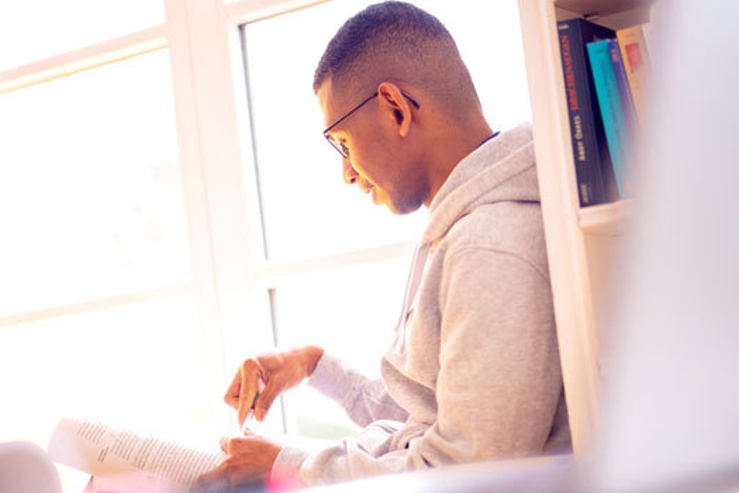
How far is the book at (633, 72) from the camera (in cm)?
128.5
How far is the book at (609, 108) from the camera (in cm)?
126.3
